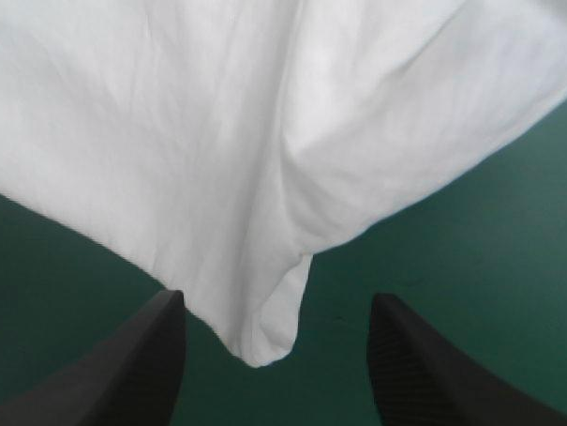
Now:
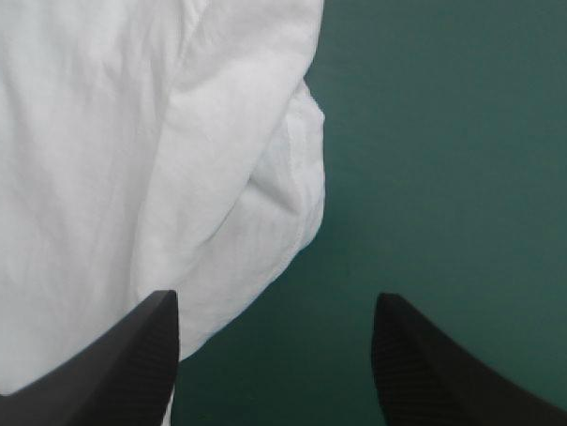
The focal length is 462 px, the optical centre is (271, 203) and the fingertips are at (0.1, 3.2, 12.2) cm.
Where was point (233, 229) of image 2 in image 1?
[458, 46]
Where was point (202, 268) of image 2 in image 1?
[394, 111]
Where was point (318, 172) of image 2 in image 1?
out of view
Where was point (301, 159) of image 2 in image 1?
out of view
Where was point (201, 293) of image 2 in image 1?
[385, 152]
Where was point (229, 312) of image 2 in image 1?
[414, 192]
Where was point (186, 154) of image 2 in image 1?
out of view
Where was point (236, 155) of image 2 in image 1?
out of view
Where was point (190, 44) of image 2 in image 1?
out of view
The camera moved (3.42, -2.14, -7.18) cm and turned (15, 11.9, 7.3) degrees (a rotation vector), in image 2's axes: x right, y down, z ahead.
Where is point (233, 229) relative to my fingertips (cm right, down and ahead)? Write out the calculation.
In image 1: (458, 46)
Lens distortion: small
Corrected for the turn = (458, 46) rotated by (-15, -11.9, -7.3) degrees = (335, 163)
Parallax in x = 335 − 233 = 102 px
Pixels from centre = 335 − 271 = 64 px
Depth = (focal length × move right − pixels from centre × move ahead) ÷ parallax = (462 × 3.42 − 64 × (-7.18)) ÷ 102 = (1580.04 − (-459.52)) ÷ 102 = 2039.56 ÷ 102 = 20.0 cm
Right of the camera = (x − centre x) × depth ÷ focal length = (233 − 271) × 20.0 ÷ 462 = -1.6 cm
Down from the camera = (y − centre y) × depth ÷ focal length = (229 − 203) × 20.0 ÷ 462 = 1.1 cm
From the fingertips = (right, down, depth) − fingertips = (-1.6, 1.1, 20.0) − (0.1, 3.2, 12.2) = (-1.7, -2.1, 7.8) cm
Is that point where the fingertips would close? no
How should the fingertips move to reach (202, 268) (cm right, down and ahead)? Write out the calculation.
In image 1: (394, 111)
Lens distortion: small
Corrected for the turn = (394, 111) rotated by (-15, -11.9, -7.3) degrees = (289, 226)
Parallax in x = 289 − 202 = 87 px
Pixels from centre = 289 − 271 = 18 px
Depth = (focal length × move right − pixels from centre × move ahead) ÷ parallax = (462 × 3.42 − 18 × (-7.18)) ÷ 87 = (1580.04 − (-129.24)) ÷ 87 = 1709.28 ÷ 87 = 19.6 cm
Right of the camera = (x − centre x) × depth ÷ focal length = (202 − 271) × 19.6 ÷ 462 = -2.9 cm
Down from the camera = (y − centre y) × depth ÷ focal length = (268 − 203) × 19.6 ÷ 462 = 2.8 cm
From the fingertips = (right, down, depth) − fingertips = (-2.9, 2.8, 19.6) − (0.1, 3.2, 12.2) = (-3.0, -0.4, 7.4) cm
Is that point where the fingertips would close? no
